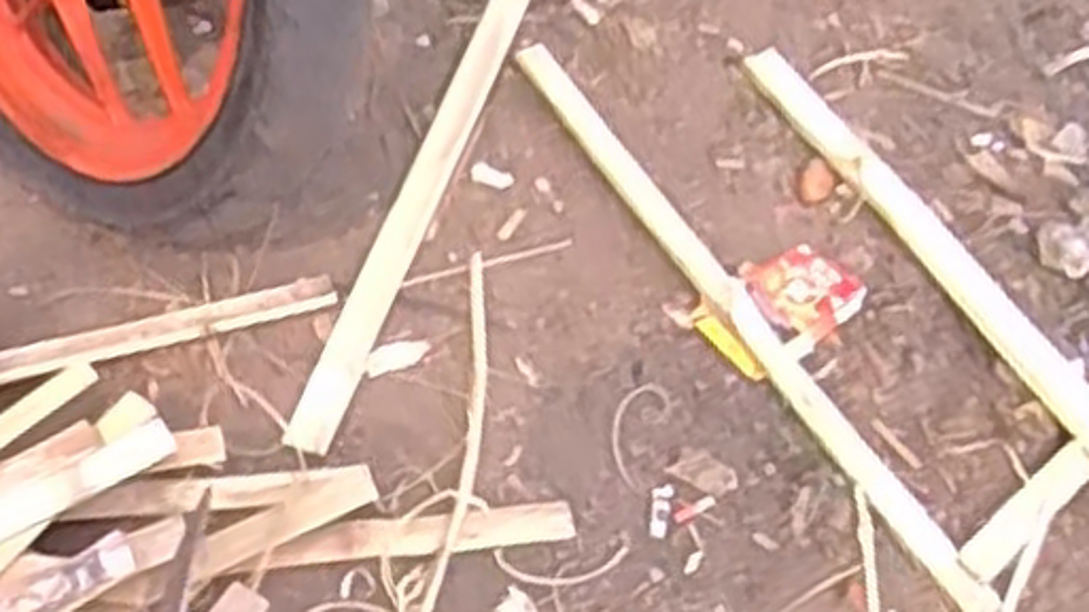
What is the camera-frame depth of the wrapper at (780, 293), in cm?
95.6
